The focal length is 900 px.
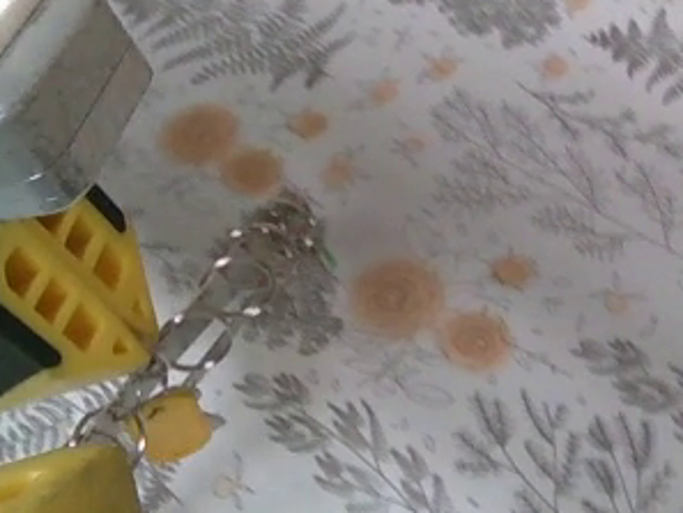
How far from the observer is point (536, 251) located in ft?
1.353

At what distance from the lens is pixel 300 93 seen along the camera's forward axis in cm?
49.0

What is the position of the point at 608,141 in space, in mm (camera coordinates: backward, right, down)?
(-441, 135, -58)

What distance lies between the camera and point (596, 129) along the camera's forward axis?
44.6 cm

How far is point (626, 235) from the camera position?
40.9cm

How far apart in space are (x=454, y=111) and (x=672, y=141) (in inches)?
4.51

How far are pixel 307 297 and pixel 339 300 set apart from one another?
1.5cm

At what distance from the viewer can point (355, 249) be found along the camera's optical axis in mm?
429

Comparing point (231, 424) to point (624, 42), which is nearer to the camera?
point (231, 424)

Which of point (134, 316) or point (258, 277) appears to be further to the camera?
point (258, 277)

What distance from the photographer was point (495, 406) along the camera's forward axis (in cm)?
37.5

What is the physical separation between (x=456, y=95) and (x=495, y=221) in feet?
0.280

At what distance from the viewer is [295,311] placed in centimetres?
41.5

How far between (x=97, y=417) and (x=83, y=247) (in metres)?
0.071

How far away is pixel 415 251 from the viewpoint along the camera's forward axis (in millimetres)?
423

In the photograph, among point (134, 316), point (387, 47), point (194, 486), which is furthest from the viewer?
point (387, 47)

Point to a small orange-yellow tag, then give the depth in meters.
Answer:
[173, 429], 0.315 meters

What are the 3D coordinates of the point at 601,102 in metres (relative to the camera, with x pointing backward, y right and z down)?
(-0.455, 0.136, -0.080)
